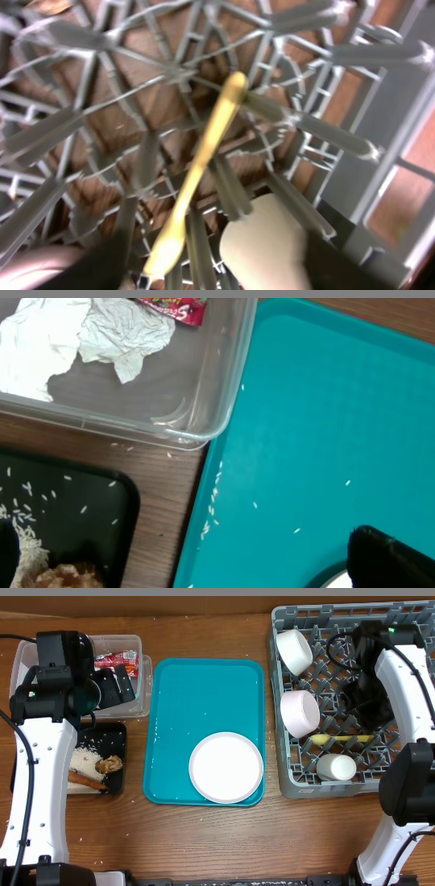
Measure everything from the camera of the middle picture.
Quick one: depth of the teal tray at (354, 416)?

0.355 m

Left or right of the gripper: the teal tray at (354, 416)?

Right

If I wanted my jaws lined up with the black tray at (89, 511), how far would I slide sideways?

0.084 m left

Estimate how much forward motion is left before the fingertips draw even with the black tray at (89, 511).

0.167 m

